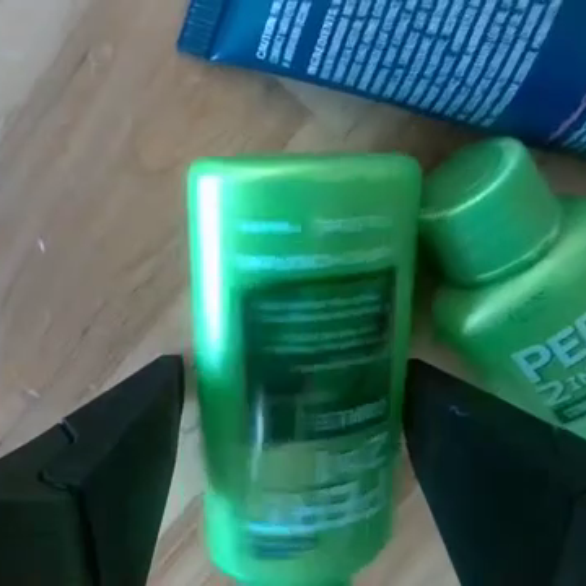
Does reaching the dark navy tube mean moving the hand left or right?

right

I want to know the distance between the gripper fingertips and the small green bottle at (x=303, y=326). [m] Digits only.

0.039

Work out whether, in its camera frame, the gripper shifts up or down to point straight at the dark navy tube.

up

